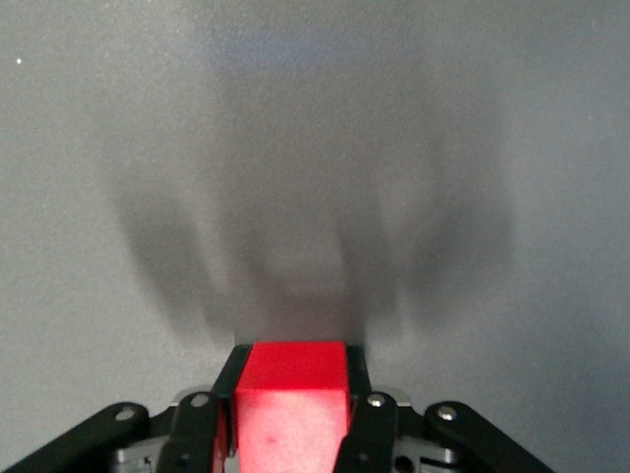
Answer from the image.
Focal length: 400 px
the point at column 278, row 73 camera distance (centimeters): 13.6
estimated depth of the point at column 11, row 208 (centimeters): 14.2
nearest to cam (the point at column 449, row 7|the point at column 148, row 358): point at column 449, row 7
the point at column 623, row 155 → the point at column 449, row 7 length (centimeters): 8.4
